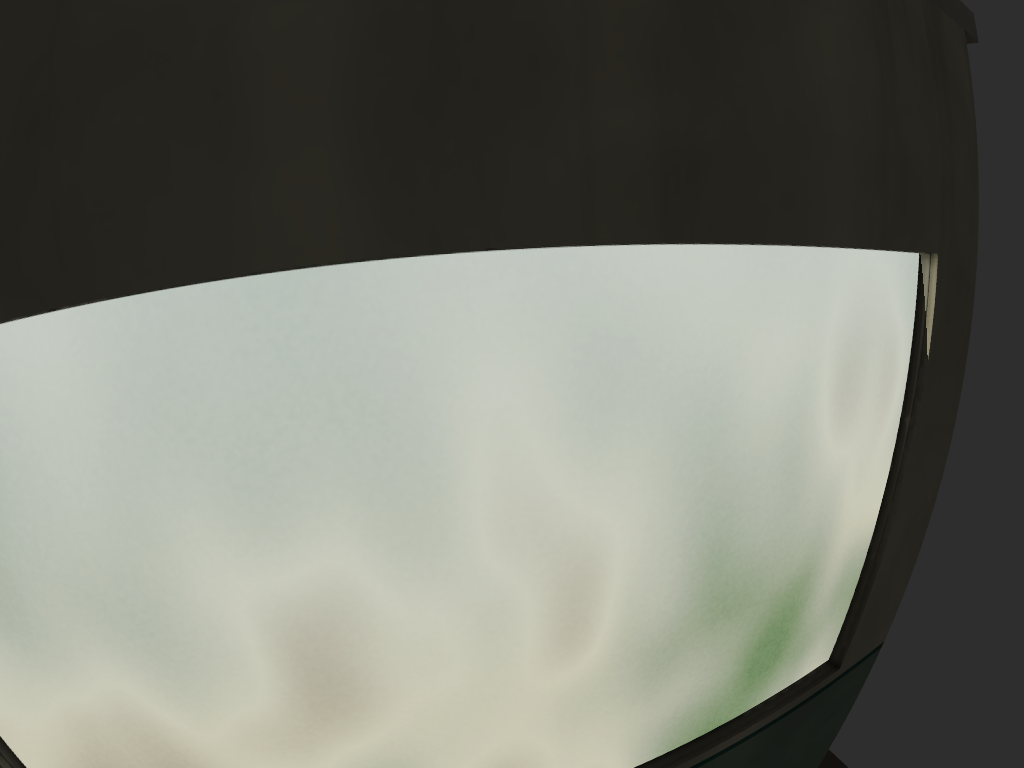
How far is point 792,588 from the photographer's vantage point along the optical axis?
1.123 meters

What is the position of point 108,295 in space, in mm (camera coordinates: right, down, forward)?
(-443, -97, 458)

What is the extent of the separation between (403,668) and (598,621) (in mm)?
361

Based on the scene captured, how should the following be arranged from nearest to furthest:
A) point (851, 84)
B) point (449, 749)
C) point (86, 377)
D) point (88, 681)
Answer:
point (86, 377)
point (88, 681)
point (851, 84)
point (449, 749)

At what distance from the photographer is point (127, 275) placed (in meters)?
0.462

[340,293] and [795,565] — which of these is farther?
[795,565]

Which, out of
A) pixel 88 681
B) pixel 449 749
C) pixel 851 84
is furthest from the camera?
pixel 449 749

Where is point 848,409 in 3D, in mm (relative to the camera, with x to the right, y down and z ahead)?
(747, 57, 1012)

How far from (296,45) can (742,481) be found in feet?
3.252

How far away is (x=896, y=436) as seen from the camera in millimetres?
1136

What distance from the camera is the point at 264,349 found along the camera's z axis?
589 millimetres

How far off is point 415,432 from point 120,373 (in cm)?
39.5

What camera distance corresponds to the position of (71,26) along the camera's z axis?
13.77 inches

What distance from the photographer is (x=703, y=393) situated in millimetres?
838

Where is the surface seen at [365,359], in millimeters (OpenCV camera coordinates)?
(-181, -30, 636)

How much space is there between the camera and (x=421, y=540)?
0.728m

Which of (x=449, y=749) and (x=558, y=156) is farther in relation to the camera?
(x=449, y=749)

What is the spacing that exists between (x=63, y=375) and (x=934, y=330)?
66.43 inches

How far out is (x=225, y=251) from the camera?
1.631ft

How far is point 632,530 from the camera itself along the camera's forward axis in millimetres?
862

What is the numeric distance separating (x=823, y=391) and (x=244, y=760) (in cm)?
135.3

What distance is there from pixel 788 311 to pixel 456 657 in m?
0.843

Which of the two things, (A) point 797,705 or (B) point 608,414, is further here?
(A) point 797,705
